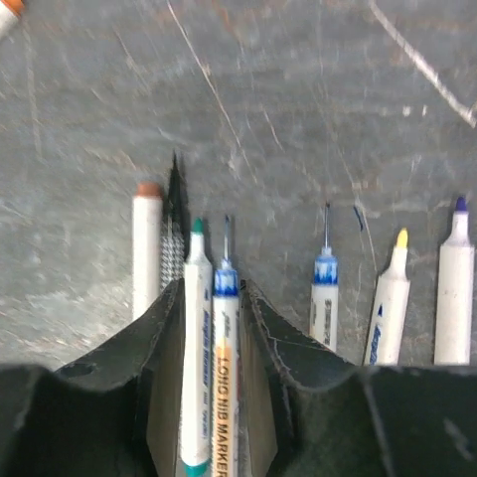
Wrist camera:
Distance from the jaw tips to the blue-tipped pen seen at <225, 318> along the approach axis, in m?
0.009 m
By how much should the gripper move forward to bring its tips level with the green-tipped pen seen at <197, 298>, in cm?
1.6 cm
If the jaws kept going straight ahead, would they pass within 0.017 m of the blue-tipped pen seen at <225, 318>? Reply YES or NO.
NO
